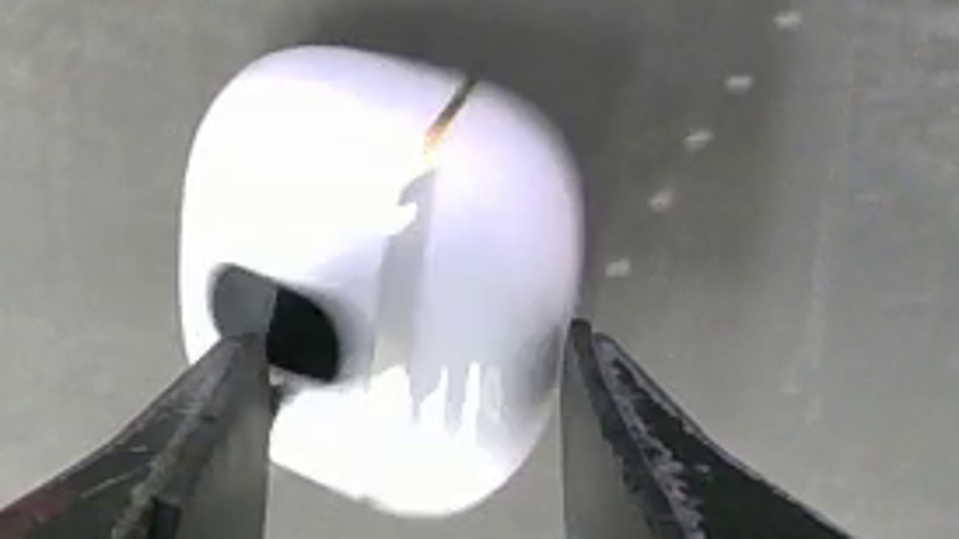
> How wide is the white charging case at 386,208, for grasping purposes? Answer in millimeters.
44 mm
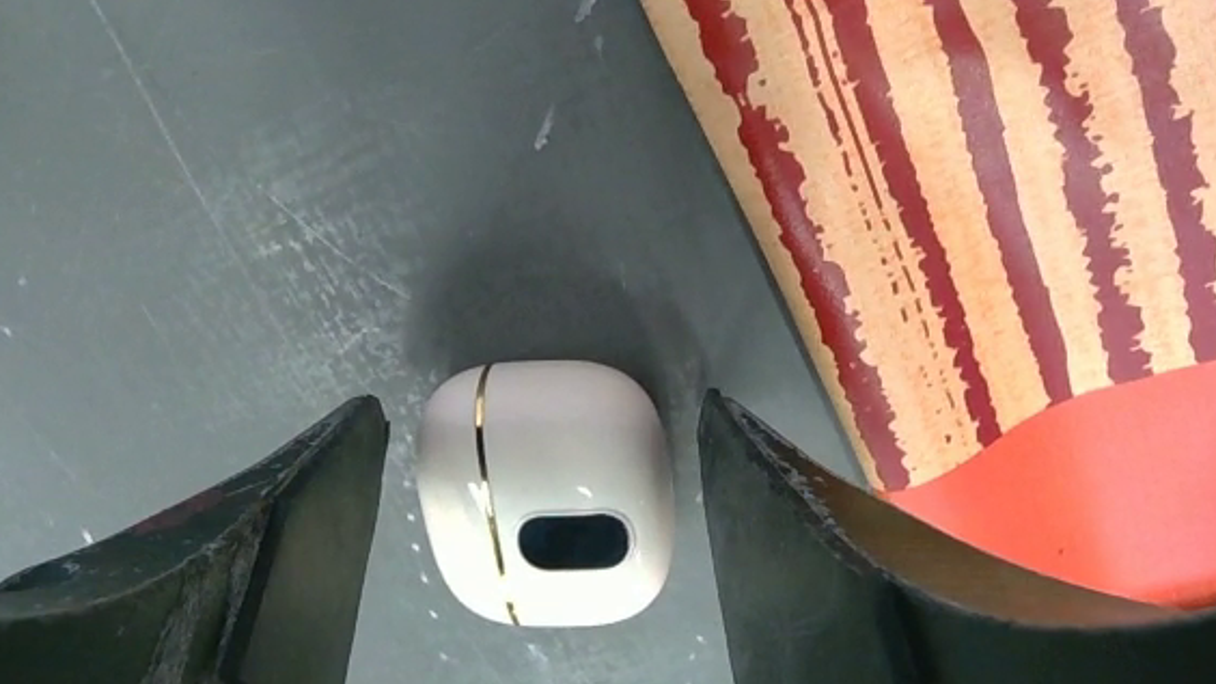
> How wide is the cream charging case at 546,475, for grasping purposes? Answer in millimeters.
44 mm
